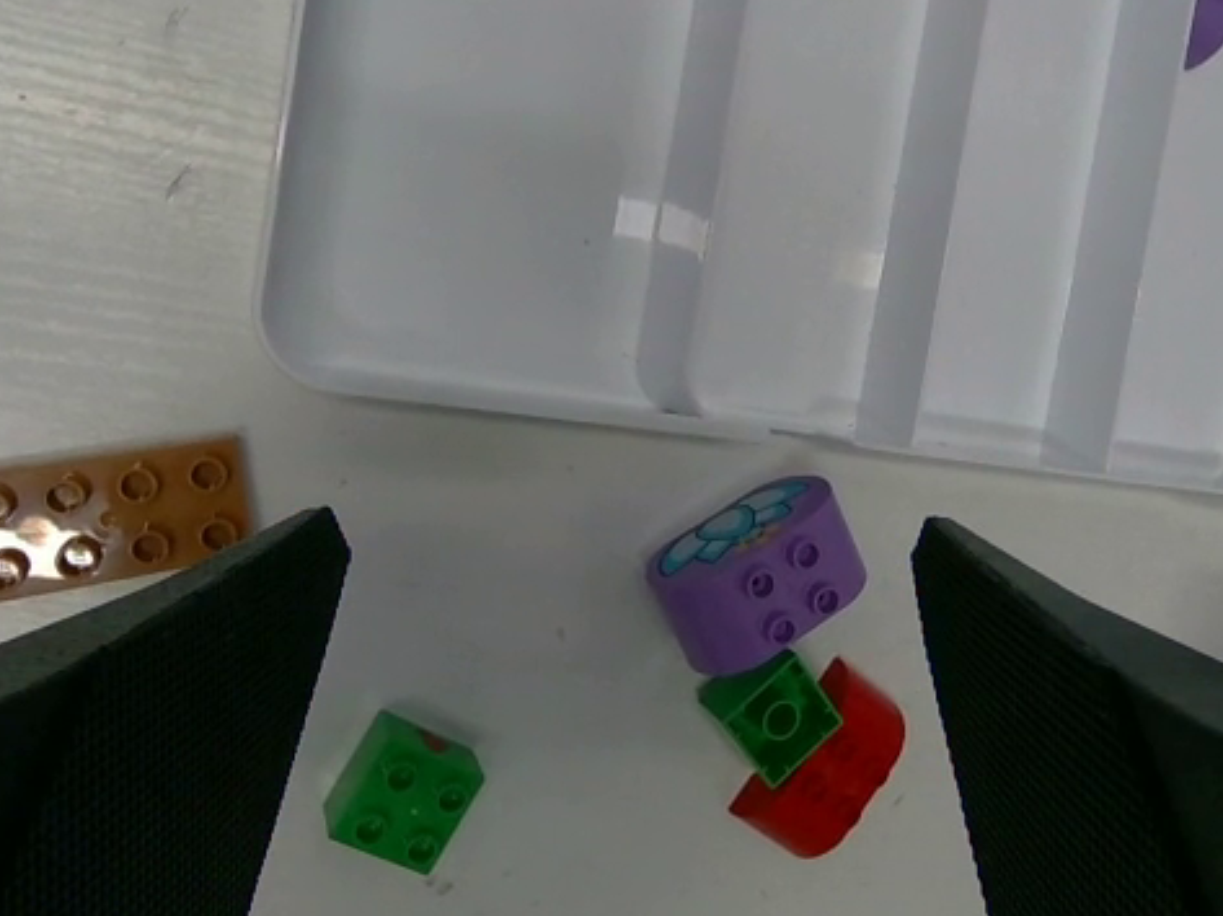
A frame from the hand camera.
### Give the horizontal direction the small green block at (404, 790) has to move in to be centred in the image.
right

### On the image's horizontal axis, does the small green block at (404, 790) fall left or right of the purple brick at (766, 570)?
left

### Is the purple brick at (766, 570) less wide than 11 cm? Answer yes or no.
yes

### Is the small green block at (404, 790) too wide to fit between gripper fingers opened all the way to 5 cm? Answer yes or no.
no

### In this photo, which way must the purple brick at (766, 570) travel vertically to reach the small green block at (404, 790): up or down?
down

